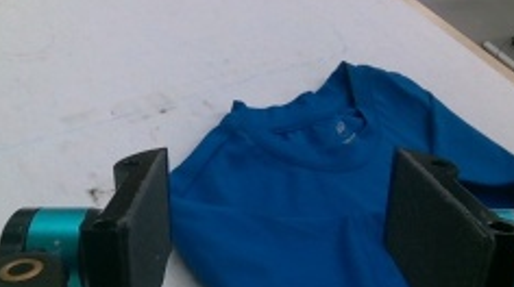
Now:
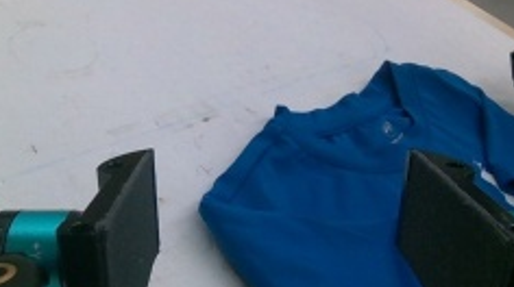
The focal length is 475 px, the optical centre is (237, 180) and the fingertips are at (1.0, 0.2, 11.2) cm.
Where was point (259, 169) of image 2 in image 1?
[213, 163]
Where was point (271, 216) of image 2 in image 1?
[223, 211]
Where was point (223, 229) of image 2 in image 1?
[176, 223]
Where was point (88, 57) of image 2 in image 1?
[43, 41]
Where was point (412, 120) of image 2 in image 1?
[365, 121]
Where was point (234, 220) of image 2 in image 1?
[187, 214]
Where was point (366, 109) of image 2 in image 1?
[322, 108]
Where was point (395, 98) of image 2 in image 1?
[349, 99]
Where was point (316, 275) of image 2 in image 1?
[265, 270]
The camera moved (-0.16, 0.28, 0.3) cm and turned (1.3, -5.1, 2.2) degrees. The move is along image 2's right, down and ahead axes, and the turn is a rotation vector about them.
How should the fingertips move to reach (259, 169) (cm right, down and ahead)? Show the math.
In image 1: (213, 163)
Lens distortion: small
Corrected for the turn = (213, 163) rotated by (-1.3, 5.1, -2.2) degrees = (255, 174)
Shift in y = 174 - 169 = 5 px, too small to triangulate
Estimated depth ~ 25.0 cm
Right of the camera = (x - centre x) * depth / focal length = (259 - 237) * 25.0 / 475 = 1.2 cm
Down from the camera = (y - centre y) * depth / focal length = (169 - 180) * 25.0 / 475 = -0.6 cm
Offset = (right, down, depth) - fingertips = (1.2, -0.6, 25.0) - (1.0, 0.2, 11.2) = (0.2, -0.8, 13.8) cm
Between the fingers? no
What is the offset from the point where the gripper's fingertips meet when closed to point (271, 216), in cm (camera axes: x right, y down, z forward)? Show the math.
In image 1: (223, 211)
Lens distortion: small
Corrected for the turn = (223, 211) rotated by (-1.3, 5.1, -2.2) degrees = (267, 222)
Shift in y = 222 - 216 = 6 px, too small to triangulate
Estimated depth ~ 21.8 cm
Right of the camera = (x - centre x) * depth / focal length = (271 - 237) * 21.8 / 475 = 1.6 cm
Down from the camera = (y - centre y) * depth / focal length = (216 - 180) * 21.8 / 475 = 1.7 cm
Offset = (right, down, depth) - fingertips = (1.6, 1.7, 21.8) - (1.0, 0.2, 11.2) = (0.6, 1.5, 10.6) cm
Between the fingers? no
